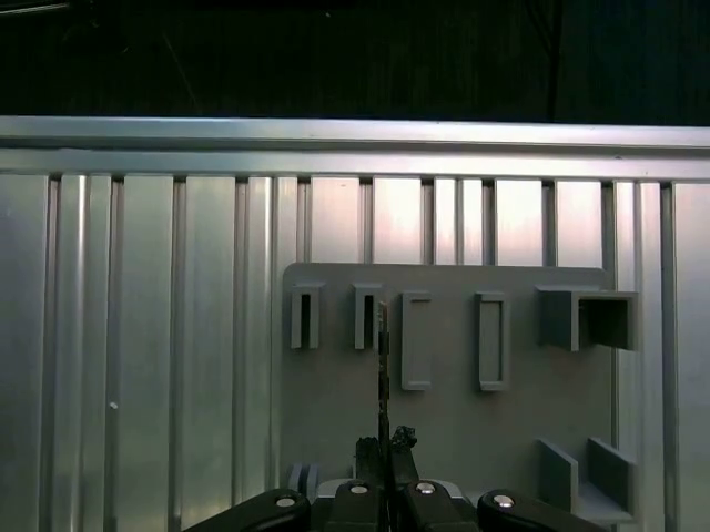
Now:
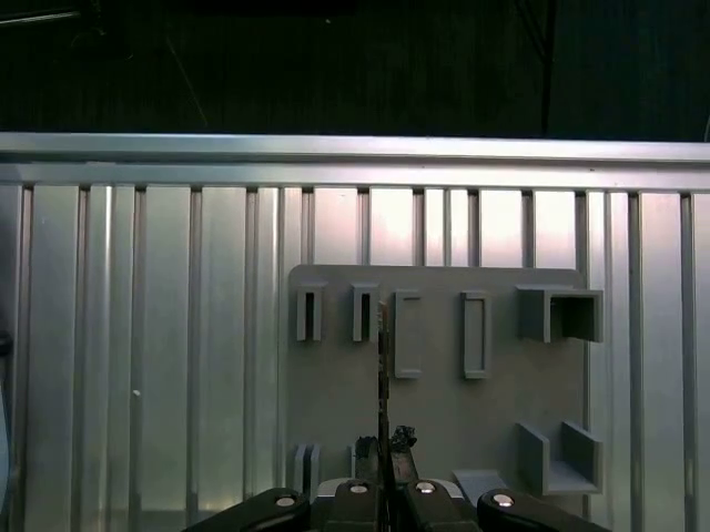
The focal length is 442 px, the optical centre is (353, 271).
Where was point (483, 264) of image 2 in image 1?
[499, 262]
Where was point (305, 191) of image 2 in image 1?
[301, 181]
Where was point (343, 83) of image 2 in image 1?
[343, 77]
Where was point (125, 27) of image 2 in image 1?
[120, 19]
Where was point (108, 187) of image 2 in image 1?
[81, 177]
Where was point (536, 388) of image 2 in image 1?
[559, 401]
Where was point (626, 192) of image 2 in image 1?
[658, 182]
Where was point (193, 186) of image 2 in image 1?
[176, 176]
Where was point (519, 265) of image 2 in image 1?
[539, 263]
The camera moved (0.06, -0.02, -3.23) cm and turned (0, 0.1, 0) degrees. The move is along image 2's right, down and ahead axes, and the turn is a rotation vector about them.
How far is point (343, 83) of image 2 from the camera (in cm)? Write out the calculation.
Same point in image 1: (343, 77)
Lens distortion: small
With the camera's turn undone = (343, 77) rotated by (0, -0.1, 0) degrees = (342, 77)
Shift in y = 77 − 83 = -6 px, too small to triangulate
Depth by eye ≈ 114.0 cm
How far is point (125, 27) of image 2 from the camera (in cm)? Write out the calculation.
Same point in image 1: (120, 19)
Lens distortion: small
With the camera's turn undone = (120, 19) rotated by (0, -0.1, 0) degrees = (119, 19)
Shift in y = 19 − 27 = -8 px, too small to triangulate
Depth by eye ≈ 112.7 cm
